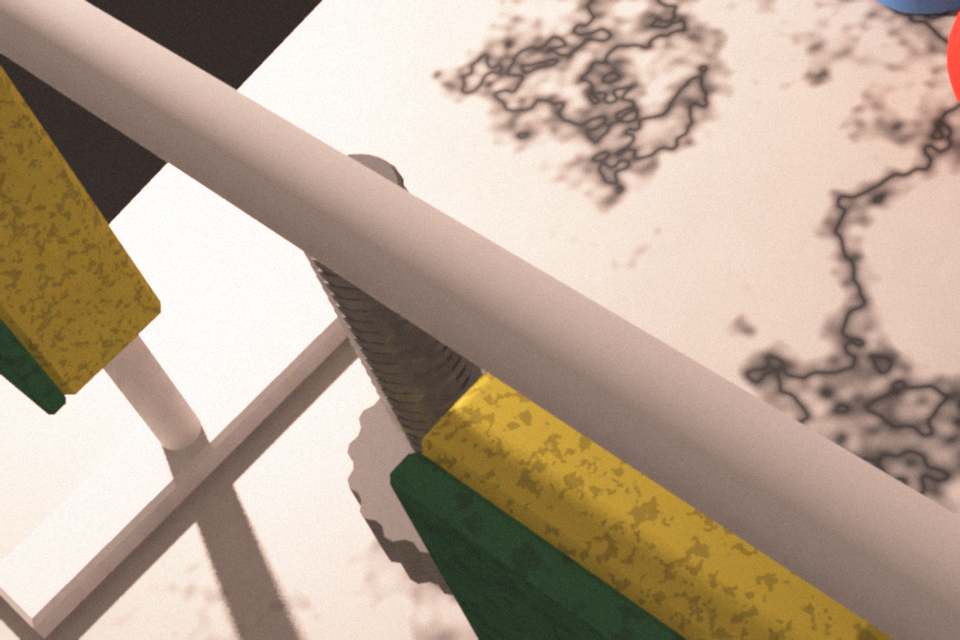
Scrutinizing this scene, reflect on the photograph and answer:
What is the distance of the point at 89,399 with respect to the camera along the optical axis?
0.560 meters

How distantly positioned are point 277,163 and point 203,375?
327 millimetres

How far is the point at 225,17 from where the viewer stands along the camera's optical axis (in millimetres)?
1700

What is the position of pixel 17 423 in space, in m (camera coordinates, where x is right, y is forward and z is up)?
(-0.172, 0.561, -0.038)

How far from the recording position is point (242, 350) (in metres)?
0.541

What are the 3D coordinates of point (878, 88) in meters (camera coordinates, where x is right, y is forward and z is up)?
(0.147, 0.559, 0.086)

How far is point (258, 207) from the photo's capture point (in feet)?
0.736

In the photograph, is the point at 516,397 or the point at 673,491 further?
the point at 516,397

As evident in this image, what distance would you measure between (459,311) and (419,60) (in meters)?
0.438

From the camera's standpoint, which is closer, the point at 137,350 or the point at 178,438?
the point at 137,350

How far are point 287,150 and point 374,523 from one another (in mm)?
102

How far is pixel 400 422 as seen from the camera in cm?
28.4

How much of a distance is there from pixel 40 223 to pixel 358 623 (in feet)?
0.625

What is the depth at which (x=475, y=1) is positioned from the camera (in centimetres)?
63.8

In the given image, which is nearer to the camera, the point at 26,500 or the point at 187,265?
the point at 26,500

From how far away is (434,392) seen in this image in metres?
0.274

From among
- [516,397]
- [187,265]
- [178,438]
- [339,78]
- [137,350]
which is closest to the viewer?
[516,397]

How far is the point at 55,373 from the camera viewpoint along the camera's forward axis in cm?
36.9

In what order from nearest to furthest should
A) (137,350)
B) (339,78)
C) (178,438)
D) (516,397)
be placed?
(516,397), (137,350), (178,438), (339,78)

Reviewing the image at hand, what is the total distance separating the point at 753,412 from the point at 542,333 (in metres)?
0.029

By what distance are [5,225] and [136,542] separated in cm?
20.1

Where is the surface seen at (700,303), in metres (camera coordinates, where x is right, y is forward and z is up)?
(0.076, 0.522, 0.006)

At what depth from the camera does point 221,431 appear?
52.2cm
